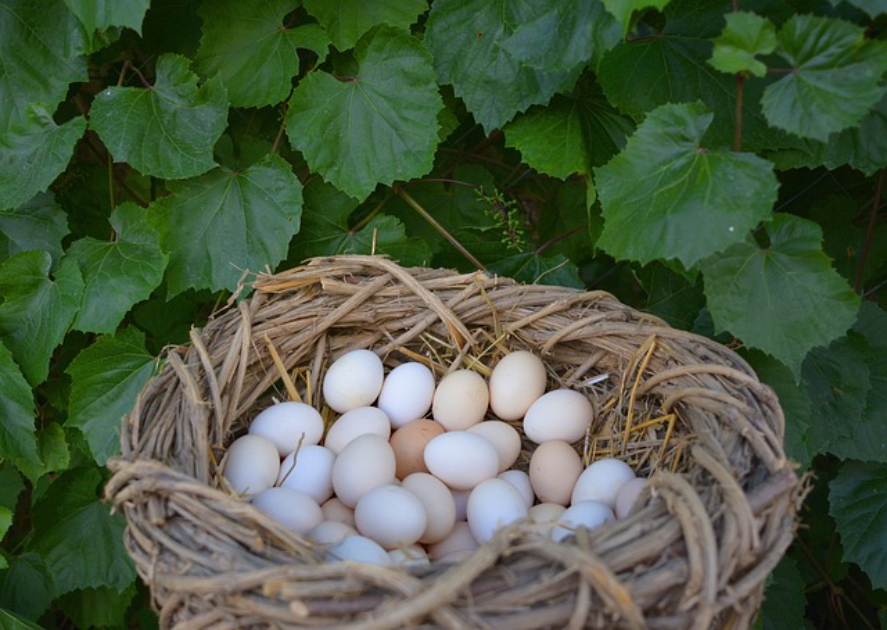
The length of the egg at (288, 425) is about 0.055 metres.
Measured across, the green leaf at (679, 190) comes to 0.125 metres.
The egg at (288, 425) measures 0.039 metres across.
The brown egg at (413, 446) sits 1.116 metres from the camera.
The camera sees the green leaf at (679, 190) at a depth of 1.018 metres.
A gripper closing on the cream colored egg at (516, 385) needs an opening of about 0.041 metres.
